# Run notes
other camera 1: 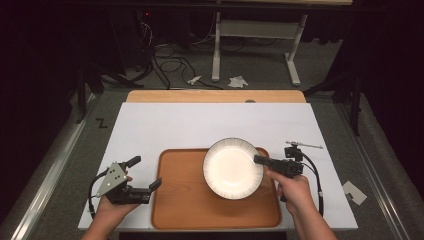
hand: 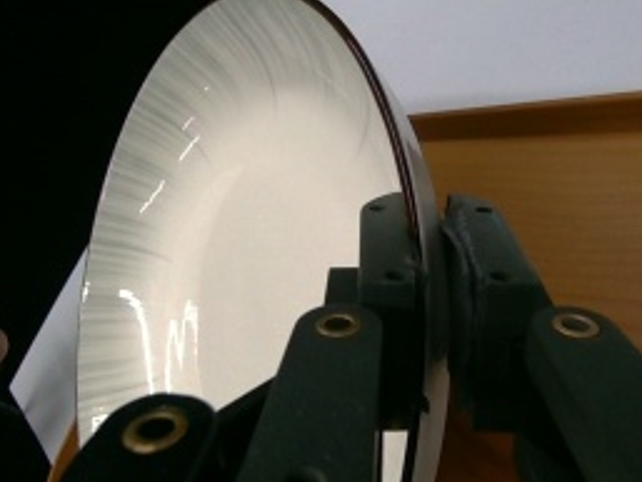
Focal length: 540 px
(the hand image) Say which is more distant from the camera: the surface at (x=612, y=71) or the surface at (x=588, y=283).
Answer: The surface at (x=612, y=71).
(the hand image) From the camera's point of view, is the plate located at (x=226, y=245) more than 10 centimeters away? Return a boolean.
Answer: True
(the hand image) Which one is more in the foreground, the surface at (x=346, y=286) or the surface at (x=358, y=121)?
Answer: The surface at (x=346, y=286).
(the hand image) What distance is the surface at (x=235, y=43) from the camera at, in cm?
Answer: 16 centimeters.
